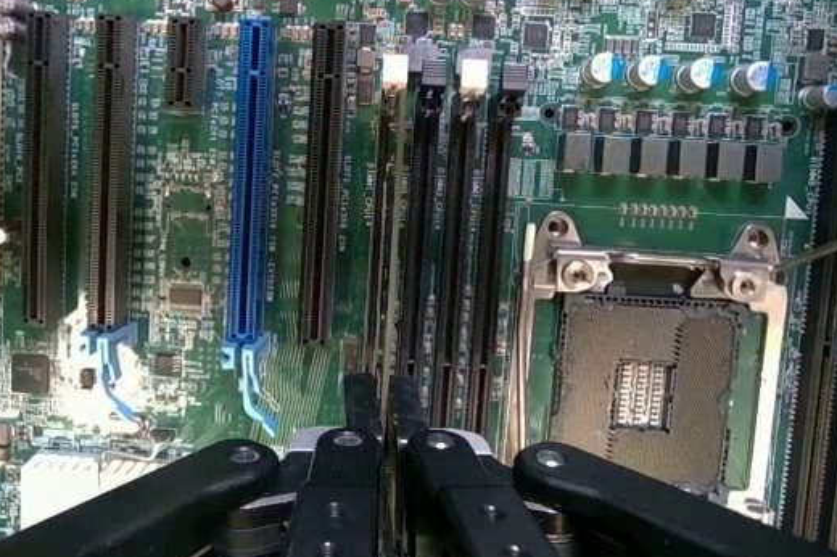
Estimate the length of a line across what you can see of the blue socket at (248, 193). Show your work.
Actual span ≈ 10.8 cm
Opposite edges: (248, 20), (248, 416)
Span in the image = 416 - 20 = 396 px
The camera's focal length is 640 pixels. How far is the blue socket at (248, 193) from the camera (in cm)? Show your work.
Depth = focal length × actual span / span in the image = 640 × 10.8 / 396 = 17.5 cm
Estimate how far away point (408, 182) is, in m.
0.18
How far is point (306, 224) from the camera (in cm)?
18.1
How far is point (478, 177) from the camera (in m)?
0.18
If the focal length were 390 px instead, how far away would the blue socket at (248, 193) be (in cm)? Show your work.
Depth = focal length × actual span / span in the image = 390 × 10.8 / 396 = 10.6 cm
